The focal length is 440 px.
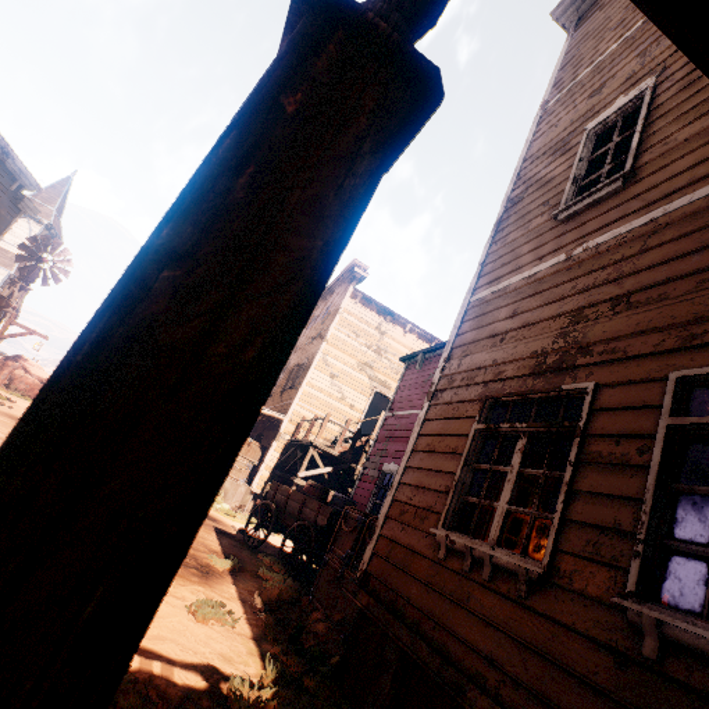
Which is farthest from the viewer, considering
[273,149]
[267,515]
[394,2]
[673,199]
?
[267,515]

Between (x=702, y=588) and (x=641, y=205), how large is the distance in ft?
10.7

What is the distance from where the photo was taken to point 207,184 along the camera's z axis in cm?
78

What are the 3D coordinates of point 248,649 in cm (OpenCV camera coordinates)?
(-114, 319, 487)

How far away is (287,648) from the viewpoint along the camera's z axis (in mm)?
5341

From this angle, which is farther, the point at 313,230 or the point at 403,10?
the point at 403,10

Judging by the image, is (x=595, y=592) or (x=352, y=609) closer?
(x=595, y=592)

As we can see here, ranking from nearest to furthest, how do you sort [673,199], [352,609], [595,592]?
[595,592]
[673,199]
[352,609]

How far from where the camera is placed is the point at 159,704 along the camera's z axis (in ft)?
10.5

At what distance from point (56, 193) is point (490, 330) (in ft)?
163

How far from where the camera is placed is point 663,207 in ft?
12.4

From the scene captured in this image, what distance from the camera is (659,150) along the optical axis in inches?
166

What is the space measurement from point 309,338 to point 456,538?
2176 centimetres

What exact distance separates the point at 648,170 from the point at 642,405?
8.55 ft

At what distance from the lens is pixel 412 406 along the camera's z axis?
44.2 ft

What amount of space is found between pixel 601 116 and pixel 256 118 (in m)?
6.35

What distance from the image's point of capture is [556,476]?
3462 millimetres

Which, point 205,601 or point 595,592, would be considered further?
point 205,601

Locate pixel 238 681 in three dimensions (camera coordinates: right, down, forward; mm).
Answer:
(-989, 2814, 3873)

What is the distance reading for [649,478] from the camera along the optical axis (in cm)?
268

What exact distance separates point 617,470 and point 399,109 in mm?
2927

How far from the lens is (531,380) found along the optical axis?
4240 mm

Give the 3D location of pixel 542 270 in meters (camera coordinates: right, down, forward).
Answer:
(2.17, -0.96, 5.04)
